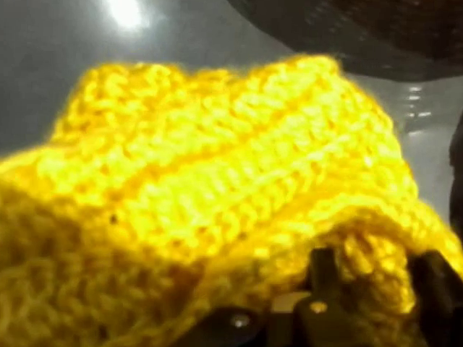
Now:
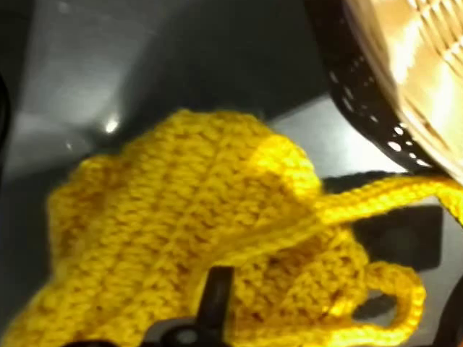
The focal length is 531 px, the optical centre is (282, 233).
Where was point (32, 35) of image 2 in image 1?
out of view
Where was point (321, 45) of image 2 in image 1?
out of view
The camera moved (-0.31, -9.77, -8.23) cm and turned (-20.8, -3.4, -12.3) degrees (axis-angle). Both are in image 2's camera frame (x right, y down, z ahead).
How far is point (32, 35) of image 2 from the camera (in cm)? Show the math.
In image 1: out of view, so can't triangulate
Depth ≈ 22.5 cm
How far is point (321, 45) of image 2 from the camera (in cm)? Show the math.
In image 1: out of view, so can't triangulate
Depth ≈ 22.6 cm
